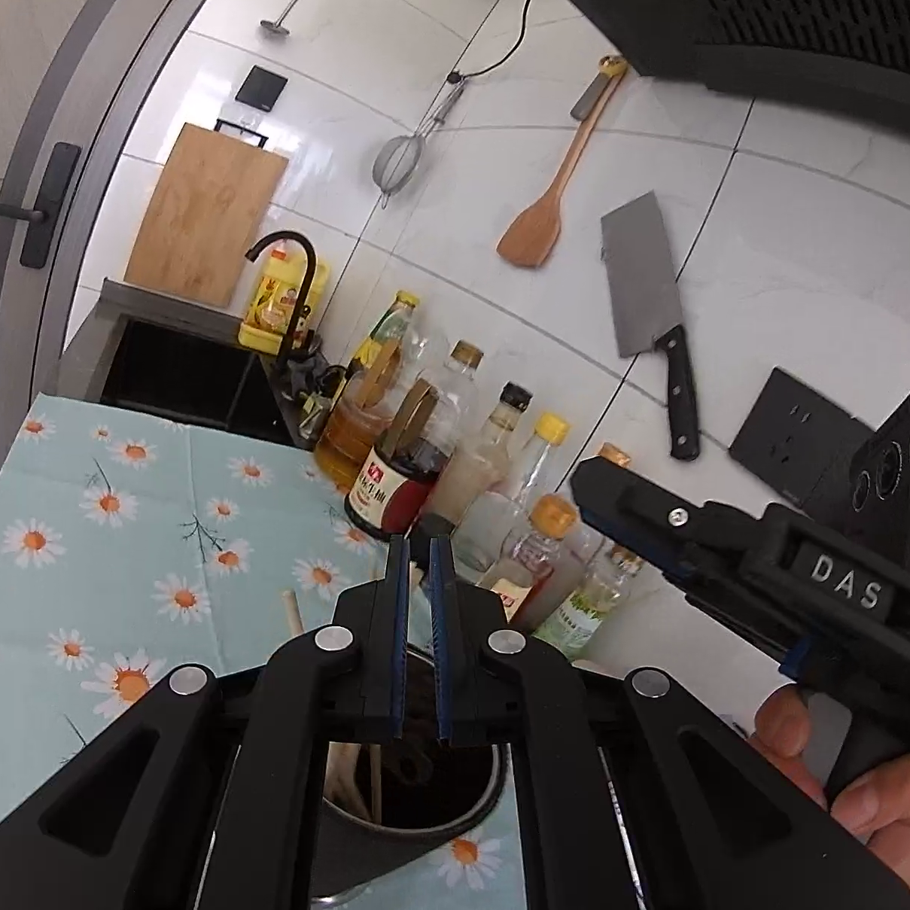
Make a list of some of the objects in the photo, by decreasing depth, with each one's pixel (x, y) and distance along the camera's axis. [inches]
1. yellow oil jug: [266, 320]; 38.2 in
2. black sink: [170, 373]; 35.4 in
3. metal strainer: [397, 160]; 33.6 in
4. wooden cutting board: [213, 193]; 32.0 in
5. glass bottle: [395, 322]; 27.8 in
6. wooden spatula: [531, 238]; 22.5 in
7. glass bottle: [404, 464]; 21.7 in
8. glass bottle: [480, 460]; 19.7 in
9. glass bottle: [479, 539]; 18.7 in
10. meat cleaver: [647, 310]; 16.5 in
11. glass bottle: [582, 543]; 15.2 in
12. glass bottle: [527, 558]; 14.9 in
13. glass bottle: [604, 587]; 14.2 in
14. black power outlet: [798, 442]; 11.2 in

